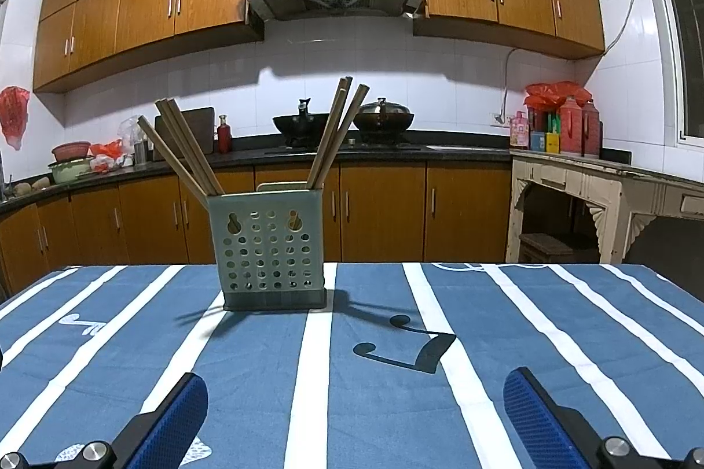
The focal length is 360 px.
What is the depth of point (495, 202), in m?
1.526
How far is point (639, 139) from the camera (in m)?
1.335
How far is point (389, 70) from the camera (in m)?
1.823
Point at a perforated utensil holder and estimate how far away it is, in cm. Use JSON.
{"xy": [268, 231], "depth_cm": 38.4}
